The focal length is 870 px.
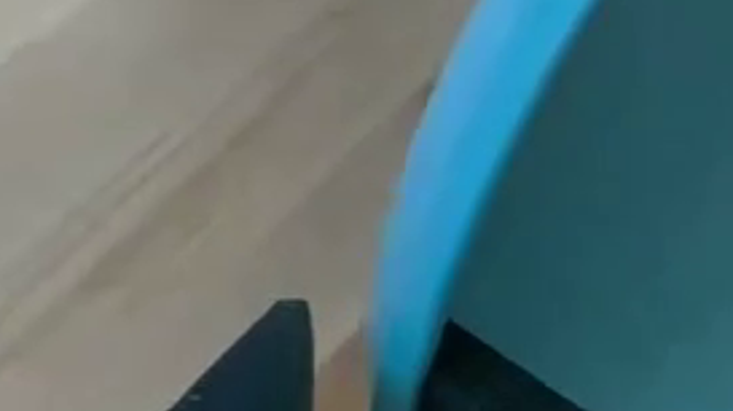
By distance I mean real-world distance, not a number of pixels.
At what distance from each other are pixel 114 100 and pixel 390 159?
3.74 inches

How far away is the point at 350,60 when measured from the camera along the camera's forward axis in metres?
0.299

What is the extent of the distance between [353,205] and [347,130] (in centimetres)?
2.6

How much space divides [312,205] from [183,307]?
0.054 m

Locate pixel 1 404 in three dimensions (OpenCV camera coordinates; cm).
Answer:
(-10.4, 5.6, 23.8)

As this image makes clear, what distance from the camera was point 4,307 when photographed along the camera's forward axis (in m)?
0.242

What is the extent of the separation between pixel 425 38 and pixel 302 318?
22.7cm

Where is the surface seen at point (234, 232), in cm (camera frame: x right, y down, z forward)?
(-4.2, 0.8, 27.4)

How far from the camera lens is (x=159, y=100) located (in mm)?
269

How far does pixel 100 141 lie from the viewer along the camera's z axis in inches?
10.22

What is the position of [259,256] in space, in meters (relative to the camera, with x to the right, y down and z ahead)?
(-0.035, 0.016, 0.276)

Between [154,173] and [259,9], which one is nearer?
[154,173]

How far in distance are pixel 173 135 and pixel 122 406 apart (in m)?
0.084

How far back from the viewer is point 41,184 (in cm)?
25.1

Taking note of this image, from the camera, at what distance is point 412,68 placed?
308 mm

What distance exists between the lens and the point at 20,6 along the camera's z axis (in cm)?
25.5

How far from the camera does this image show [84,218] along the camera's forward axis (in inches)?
10.03

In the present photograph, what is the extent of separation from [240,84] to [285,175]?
33 millimetres

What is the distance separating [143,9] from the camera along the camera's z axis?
0.271 m
